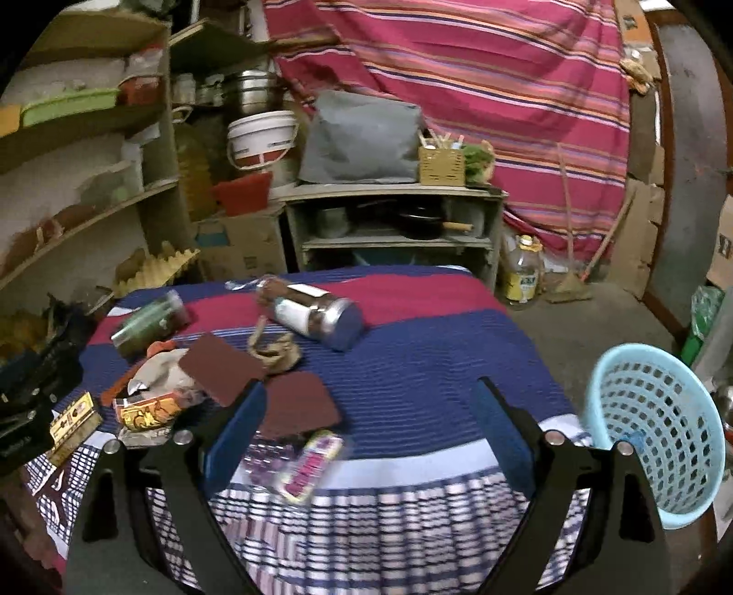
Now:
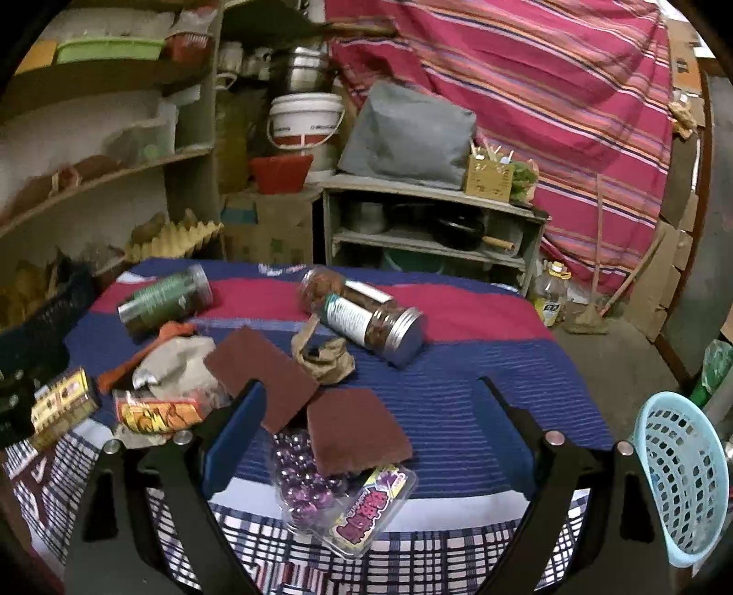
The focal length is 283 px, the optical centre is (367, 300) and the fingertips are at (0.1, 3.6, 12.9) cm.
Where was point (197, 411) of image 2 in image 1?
[176, 402]
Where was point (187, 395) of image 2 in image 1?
[168, 391]
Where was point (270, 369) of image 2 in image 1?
[228, 363]
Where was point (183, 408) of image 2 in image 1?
[165, 401]
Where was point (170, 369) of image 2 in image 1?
[156, 377]
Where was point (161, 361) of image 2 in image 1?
[149, 371]
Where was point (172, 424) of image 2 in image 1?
[159, 417]
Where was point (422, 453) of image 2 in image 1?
[356, 421]
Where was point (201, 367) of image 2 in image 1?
[180, 371]
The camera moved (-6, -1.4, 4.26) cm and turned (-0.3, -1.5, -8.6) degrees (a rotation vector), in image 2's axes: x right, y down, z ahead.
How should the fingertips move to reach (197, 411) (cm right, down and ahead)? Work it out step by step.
In image 1: (176, 402)
Lens distortion: large, but it mostly cancels out here
Corrected for the turn = (176, 402) rotated by (0.3, 1.5, 8.6) degrees = (174, 370)
Shift in y = 370 - 411 = -41 px
Pixels from centre = 370 - 300 = 70 px
Depth = (focal length · move down - pixels from centre · move ahead) / shift = (283 · (-1.4) - 70 · 4.26) / (-41) = (-396.2 - 298.2) / (-41) = -694.4 / (-41) = 16.9 cm
Right of the camera ≈ -12.5 cm
Down from the camera ≈ 8.2 cm
Offset = (right, down, depth) - fingertips = (-12.5, 8.2, 16.9) - (0.1, 3.6, 12.9) = (-12.6, 4.6, 4.0) cm
Would the fingertips close on that exact spot? no
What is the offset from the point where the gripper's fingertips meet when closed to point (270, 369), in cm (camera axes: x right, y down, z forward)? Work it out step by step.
In image 1: (228, 363)
Lens distortion: too large to triangulate
Depth by eye ≈ 20.4 cm
Right of the camera ≈ -7.5 cm
Down from the camera ≈ 5.3 cm
Offset = (right, down, depth) - fingertips = (-7.5, 5.3, 20.4) - (0.1, 3.6, 12.9) = (-7.6, 1.7, 7.5) cm
Would the fingertips close on that exact spot? no
